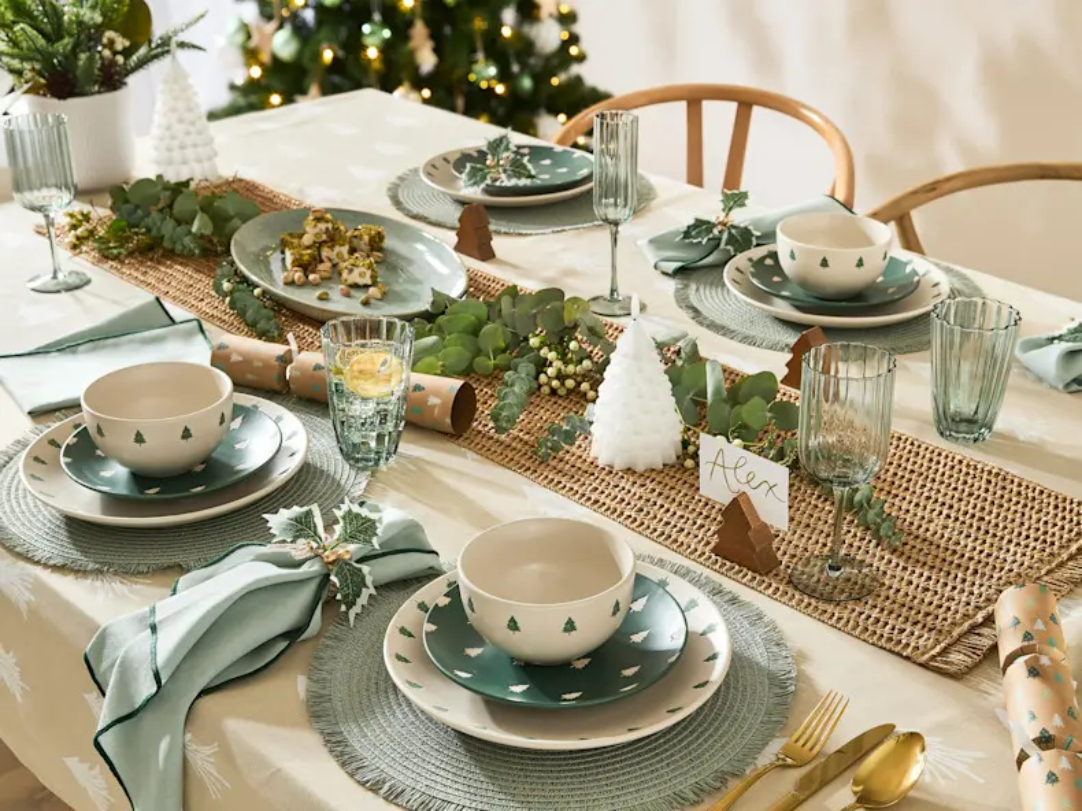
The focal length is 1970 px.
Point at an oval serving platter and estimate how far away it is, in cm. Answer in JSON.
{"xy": [396, 266], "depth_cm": 232.2}
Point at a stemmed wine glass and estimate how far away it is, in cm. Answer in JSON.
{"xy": [844, 450], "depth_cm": 161.9}
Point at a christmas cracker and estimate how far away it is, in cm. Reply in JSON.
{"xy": [312, 381], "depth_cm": 196.0}
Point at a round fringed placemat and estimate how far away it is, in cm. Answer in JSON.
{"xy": [782, 333], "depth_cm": 211.2}
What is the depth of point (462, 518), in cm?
178.0
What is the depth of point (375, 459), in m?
1.853
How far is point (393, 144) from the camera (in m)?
2.860
